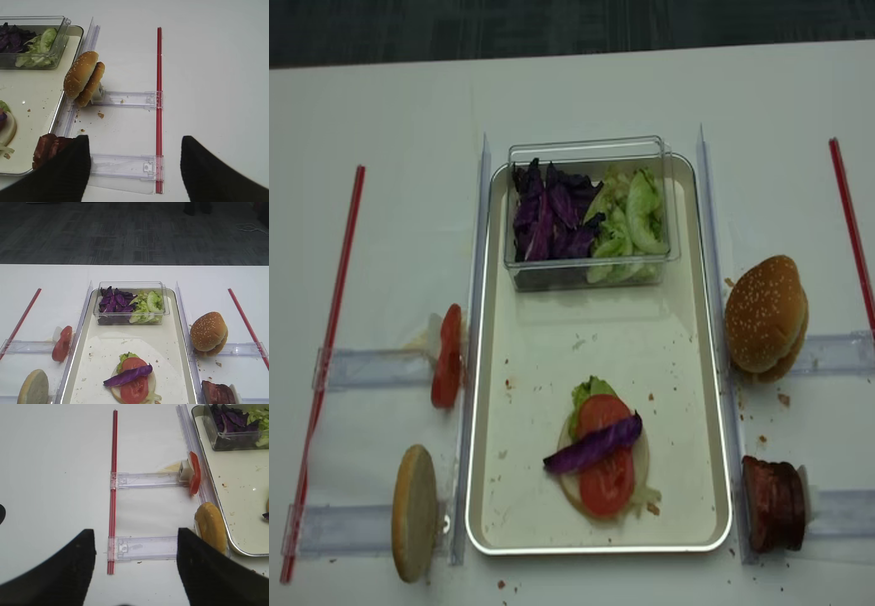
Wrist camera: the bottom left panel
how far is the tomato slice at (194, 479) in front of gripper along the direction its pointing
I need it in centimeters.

around 23.1 cm

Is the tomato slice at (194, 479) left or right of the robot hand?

right

